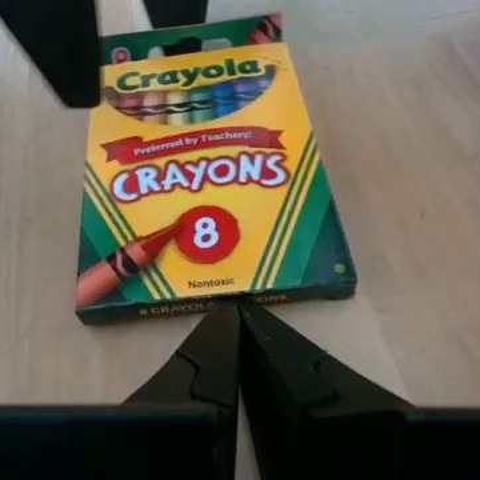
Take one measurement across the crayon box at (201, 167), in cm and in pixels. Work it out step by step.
Actual span ≈ 7.3 cm
Opposite edges: (84, 179), (320, 155)
Apparent span = √((320 − 84)² + (179 − 155)²) = 237 px
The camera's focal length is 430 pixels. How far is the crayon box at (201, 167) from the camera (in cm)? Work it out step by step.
Depth = focal length × actual span ÷ apparent span = 430 × 7.3 ÷ 237 = 13.2 cm
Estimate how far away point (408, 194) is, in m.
0.130
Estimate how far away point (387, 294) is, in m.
0.114
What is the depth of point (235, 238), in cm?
11.9
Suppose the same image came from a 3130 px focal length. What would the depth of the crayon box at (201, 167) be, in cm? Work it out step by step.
Depth = focal length × actual span ÷ apparent span = 3130 × 7.3 ÷ 237 = 96.4 cm
